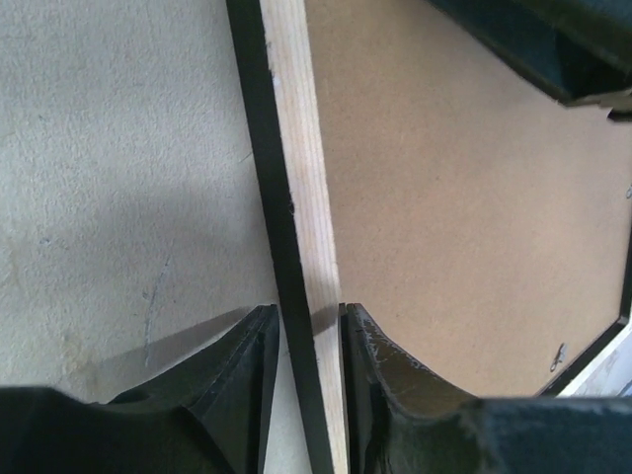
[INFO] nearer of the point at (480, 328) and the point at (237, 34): the point at (237, 34)
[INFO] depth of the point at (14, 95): 104 mm
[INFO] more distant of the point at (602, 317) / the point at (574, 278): the point at (602, 317)
